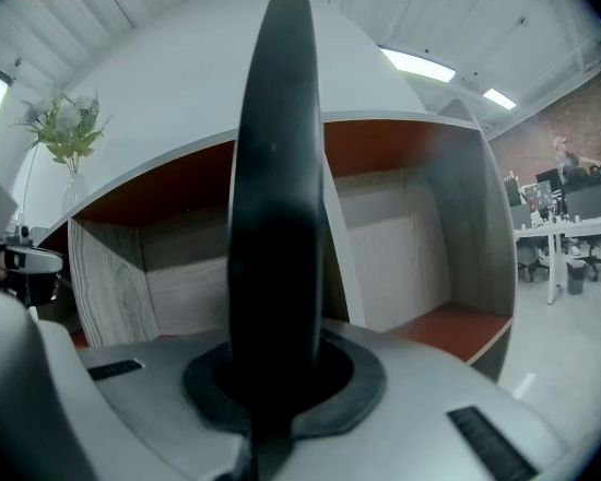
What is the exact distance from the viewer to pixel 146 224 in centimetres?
22.3

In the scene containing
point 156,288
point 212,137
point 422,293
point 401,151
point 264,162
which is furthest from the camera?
point 422,293

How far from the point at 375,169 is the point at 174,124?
1.308 feet

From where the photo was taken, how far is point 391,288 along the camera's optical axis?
0.826ft

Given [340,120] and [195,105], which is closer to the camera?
[340,120]

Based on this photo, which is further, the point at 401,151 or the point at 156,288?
the point at 156,288

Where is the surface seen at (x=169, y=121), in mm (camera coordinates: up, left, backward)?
(246, 270, -234)

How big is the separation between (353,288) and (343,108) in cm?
32.4

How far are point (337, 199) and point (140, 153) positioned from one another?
404 mm

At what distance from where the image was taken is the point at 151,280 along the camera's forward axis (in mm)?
223

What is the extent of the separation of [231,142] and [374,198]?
227mm

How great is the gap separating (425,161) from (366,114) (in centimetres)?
20.3

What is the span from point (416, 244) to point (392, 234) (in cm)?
5.3

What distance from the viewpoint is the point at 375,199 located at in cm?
25.4

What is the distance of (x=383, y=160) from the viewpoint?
211 mm

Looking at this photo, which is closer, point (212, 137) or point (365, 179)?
point (212, 137)

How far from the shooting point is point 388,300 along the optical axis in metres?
0.251

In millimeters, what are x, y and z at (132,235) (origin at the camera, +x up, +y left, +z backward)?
(4, 291, -207)

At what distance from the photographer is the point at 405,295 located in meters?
0.253

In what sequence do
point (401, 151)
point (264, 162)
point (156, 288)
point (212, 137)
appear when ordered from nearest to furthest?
point (264, 162), point (212, 137), point (401, 151), point (156, 288)

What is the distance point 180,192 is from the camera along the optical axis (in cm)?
16.4

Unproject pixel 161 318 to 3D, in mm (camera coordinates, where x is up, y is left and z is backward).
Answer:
(-144, 243, -222)

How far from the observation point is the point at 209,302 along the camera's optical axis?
232mm
